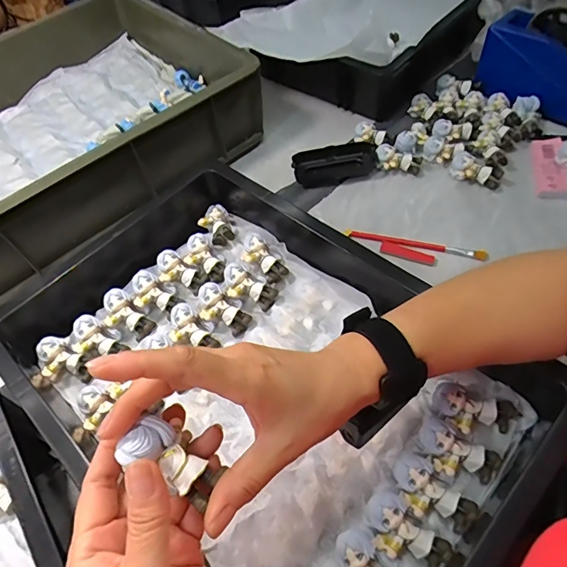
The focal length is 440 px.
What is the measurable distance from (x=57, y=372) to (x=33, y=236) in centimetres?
18.0

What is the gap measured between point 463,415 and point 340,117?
0.466 m

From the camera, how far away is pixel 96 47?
2.473 ft

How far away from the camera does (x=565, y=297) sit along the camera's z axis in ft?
0.957

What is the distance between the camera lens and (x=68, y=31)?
70.5 centimetres

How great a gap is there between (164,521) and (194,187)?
40.9 centimetres

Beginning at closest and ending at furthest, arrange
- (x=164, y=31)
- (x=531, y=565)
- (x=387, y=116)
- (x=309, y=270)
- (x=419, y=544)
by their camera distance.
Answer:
(x=531, y=565), (x=419, y=544), (x=309, y=270), (x=387, y=116), (x=164, y=31)

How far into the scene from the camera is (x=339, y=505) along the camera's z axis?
13.62 inches

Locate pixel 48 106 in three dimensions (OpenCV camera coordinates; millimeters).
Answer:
(-376, -283, 696)

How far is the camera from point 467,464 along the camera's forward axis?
0.343m

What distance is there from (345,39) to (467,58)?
0.192 m

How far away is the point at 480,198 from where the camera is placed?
52.1cm

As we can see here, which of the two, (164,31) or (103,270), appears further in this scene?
(164,31)

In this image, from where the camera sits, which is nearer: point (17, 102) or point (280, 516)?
point (280, 516)

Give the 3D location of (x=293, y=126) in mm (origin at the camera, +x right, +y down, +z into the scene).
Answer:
(15, -239, 661)

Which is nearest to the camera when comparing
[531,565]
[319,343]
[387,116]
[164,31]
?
[531,565]

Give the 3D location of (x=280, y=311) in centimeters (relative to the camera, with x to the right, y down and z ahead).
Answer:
(-0.3, 3.0, 45.7)

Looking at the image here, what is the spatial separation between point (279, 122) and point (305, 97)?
0.058m

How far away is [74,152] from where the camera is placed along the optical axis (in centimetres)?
63.0

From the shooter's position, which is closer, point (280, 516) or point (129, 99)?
point (280, 516)

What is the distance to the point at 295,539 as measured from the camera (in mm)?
332

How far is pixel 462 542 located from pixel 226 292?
29.9 centimetres

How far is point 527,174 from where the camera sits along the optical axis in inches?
19.86
